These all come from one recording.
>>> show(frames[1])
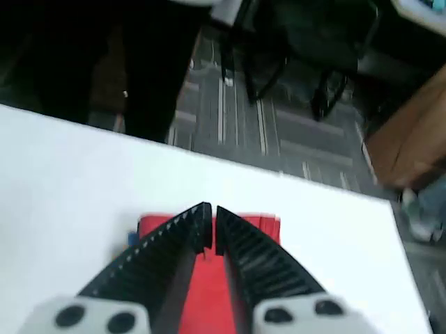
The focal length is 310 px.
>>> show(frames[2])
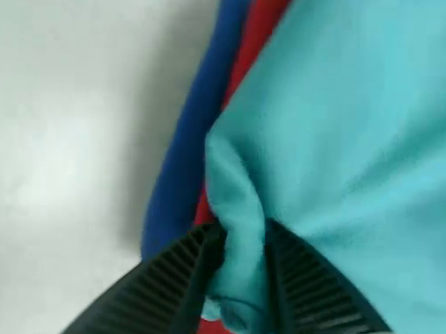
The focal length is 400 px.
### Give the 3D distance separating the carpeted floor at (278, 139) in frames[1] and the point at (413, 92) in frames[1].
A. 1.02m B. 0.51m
A

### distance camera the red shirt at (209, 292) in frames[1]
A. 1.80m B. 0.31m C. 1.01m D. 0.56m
B

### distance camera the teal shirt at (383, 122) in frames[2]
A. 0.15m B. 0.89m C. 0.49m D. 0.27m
A

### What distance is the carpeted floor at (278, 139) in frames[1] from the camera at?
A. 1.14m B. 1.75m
B

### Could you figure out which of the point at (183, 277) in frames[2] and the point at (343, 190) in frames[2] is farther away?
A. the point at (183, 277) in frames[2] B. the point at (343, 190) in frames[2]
B

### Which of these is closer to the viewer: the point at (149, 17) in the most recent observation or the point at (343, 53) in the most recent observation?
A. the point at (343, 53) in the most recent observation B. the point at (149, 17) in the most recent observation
A

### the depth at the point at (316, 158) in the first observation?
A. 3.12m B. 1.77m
B

